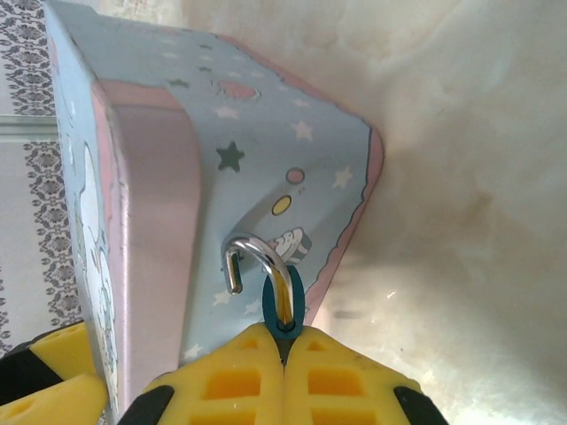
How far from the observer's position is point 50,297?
26.39 inches

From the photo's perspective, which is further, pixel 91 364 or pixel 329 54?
pixel 91 364

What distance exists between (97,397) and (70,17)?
15.0cm

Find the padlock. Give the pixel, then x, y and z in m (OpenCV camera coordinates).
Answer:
(295, 302), at (0.003, 0.023, 0.091)

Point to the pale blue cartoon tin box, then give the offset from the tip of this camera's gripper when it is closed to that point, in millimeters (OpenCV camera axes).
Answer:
[266, 151], offset (-5, -50, -15)

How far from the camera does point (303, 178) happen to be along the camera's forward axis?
3.37 inches

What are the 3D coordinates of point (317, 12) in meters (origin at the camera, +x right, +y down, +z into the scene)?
(0.012, -0.071, 0.120)

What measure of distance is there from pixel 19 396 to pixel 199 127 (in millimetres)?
236

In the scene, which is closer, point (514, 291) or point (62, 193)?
point (514, 291)

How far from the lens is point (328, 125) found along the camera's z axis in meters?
0.09

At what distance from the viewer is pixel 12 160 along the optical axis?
0.69 m

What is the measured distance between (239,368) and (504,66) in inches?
3.40

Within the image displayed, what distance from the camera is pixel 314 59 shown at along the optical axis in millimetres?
125

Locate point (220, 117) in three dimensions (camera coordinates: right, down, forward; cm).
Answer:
(-1.4, -2.1, 7.5)

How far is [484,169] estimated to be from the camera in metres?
0.08

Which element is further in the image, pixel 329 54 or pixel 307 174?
pixel 329 54

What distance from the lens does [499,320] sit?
0.277 ft

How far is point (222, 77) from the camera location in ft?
0.34

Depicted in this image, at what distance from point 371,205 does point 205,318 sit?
0.06 meters
